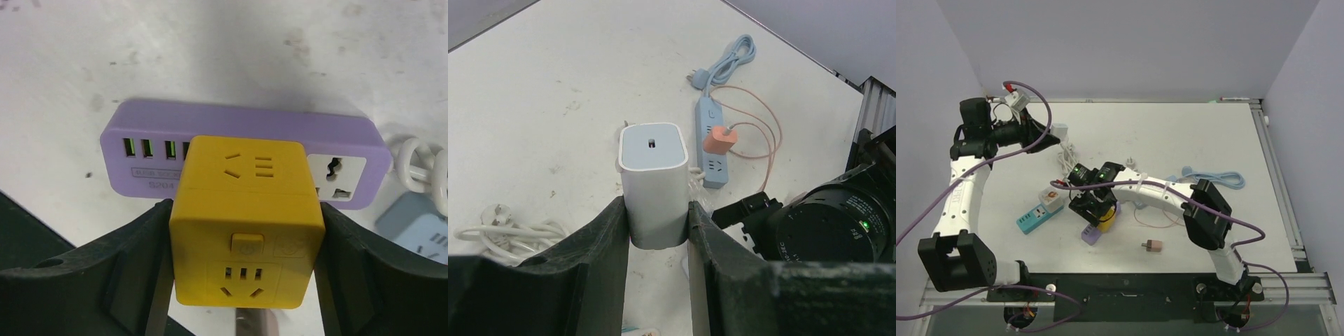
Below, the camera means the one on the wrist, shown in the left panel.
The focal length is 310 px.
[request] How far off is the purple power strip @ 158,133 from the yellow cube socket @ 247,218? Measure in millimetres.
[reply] Approx. 74 mm.
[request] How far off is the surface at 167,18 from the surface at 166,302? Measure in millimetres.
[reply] Approx. 138 mm.
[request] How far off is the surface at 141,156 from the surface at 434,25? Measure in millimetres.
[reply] Approx. 172 mm.
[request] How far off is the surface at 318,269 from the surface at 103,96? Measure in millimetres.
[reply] Approx. 154 mm.
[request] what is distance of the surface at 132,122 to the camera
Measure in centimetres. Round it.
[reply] Approx. 17 cm.
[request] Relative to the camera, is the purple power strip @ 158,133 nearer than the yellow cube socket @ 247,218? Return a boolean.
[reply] False
